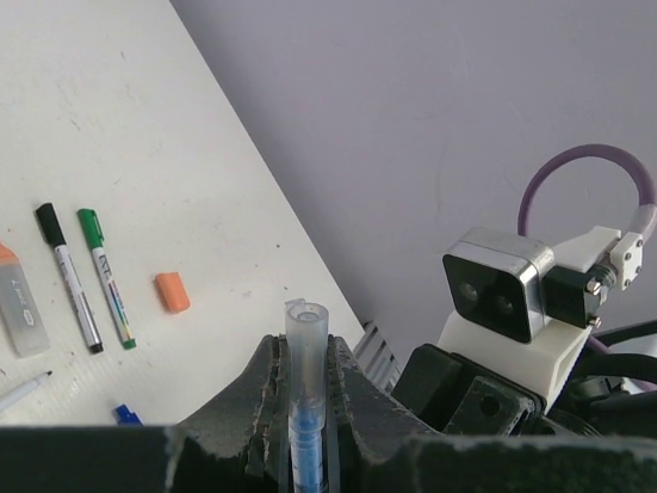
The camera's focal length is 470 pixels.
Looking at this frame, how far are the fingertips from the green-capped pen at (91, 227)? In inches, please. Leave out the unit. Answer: 14.3
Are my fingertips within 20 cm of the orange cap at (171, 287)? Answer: no
